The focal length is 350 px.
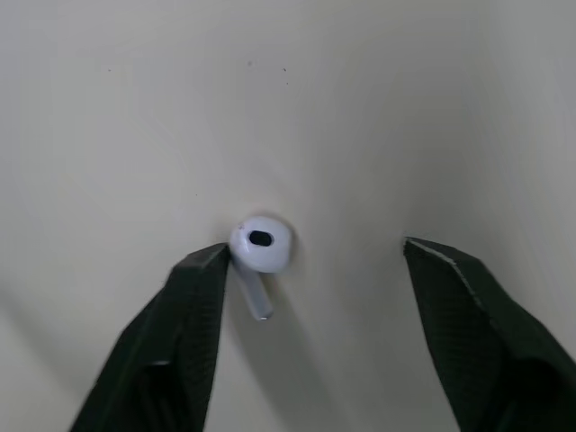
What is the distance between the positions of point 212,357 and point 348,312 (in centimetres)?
4.3

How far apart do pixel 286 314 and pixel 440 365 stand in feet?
0.15

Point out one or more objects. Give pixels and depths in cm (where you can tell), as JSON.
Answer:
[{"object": "table", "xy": [360, 108]}, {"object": "loose earbud", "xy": [262, 246], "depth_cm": 9.7}]

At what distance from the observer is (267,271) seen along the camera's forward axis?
0.10 m

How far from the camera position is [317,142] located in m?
0.10

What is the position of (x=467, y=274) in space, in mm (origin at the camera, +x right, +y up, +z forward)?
(37, -12, 72)

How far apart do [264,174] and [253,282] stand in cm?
3.1

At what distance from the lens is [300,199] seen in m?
0.10

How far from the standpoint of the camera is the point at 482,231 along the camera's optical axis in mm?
99

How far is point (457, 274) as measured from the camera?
7.3 centimetres

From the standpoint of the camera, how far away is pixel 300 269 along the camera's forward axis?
0.342 feet

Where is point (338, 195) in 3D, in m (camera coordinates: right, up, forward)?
(0.014, 0.006, 0.098)

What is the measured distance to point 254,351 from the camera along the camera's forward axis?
4.43 inches

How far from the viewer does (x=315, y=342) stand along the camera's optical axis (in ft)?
0.36
